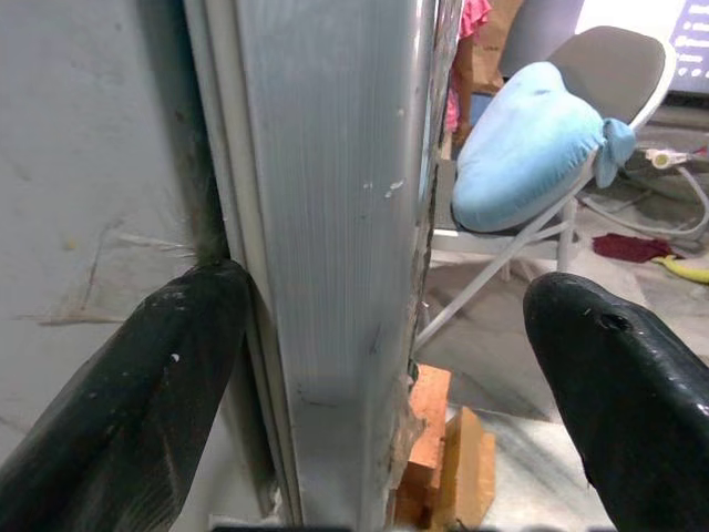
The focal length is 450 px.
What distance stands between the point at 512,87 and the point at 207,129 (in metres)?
1.041

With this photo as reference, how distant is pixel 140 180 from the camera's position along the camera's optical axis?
79mm

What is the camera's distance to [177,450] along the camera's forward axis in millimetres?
67

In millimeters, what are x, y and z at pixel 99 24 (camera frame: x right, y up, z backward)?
(-37, 35, -65)

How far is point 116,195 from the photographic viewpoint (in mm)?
81

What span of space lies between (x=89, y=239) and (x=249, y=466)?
8.4 centimetres

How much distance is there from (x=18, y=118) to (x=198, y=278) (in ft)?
0.128

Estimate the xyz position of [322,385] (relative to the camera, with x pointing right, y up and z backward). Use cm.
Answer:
(-0.8, -2.7, -10.2)

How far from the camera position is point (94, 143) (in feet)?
0.247

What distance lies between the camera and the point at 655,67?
2.418ft

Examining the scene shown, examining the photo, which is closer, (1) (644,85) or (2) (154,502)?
(2) (154,502)

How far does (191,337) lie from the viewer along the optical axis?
6.9 centimetres

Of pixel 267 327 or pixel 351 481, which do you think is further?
pixel 351 481

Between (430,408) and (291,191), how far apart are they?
30.01 inches

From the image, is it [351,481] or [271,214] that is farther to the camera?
[351,481]

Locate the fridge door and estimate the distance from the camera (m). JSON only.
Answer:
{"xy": [334, 222], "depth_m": 0.082}

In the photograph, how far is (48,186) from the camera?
81 mm

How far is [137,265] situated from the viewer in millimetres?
90
